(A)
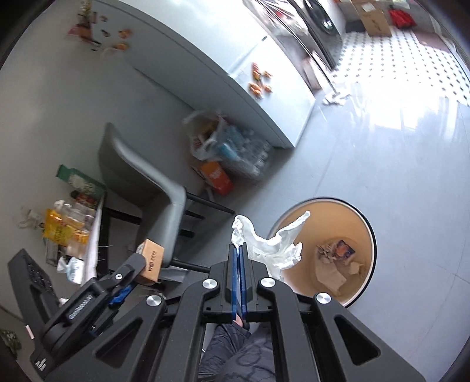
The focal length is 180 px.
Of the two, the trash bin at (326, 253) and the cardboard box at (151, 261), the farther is the trash bin.
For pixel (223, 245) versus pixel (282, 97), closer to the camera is pixel (282, 97).
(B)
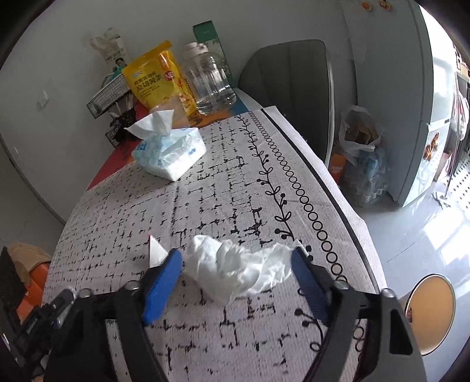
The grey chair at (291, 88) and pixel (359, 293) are 30 inches apart.
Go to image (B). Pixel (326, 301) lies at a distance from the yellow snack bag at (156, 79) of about 26 inches.
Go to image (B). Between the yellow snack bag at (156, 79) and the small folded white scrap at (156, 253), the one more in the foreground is the small folded white scrap.
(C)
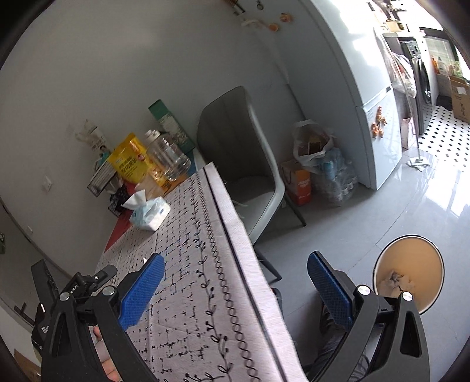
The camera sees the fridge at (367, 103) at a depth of 24 inches.
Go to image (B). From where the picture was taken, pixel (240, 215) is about 8 inches away.
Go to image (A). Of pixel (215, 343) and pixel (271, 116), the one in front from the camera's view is pixel (215, 343).
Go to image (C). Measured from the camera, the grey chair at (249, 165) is 37 inches away.
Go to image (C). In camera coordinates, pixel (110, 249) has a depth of 25 inches.
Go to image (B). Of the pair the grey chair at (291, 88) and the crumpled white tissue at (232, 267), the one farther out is the grey chair.
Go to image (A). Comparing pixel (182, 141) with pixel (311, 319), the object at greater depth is pixel (182, 141).
